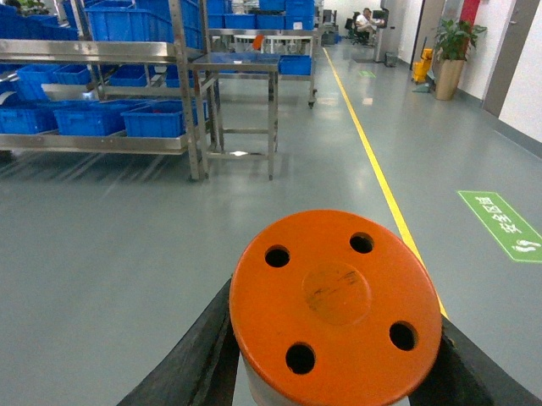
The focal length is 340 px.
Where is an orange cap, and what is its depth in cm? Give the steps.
Pixel: (334, 304)
Opposite edges: (230, 307), (439, 307)
Size in the image = 439 - 230 = 209 px
Real size ≈ 4.3 cm
Depth = focal length * real size / size in the image = 340 * 4.3 / 209 = 7.0 cm
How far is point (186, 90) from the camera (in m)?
2.034
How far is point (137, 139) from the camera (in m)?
2.099
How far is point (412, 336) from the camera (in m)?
0.068
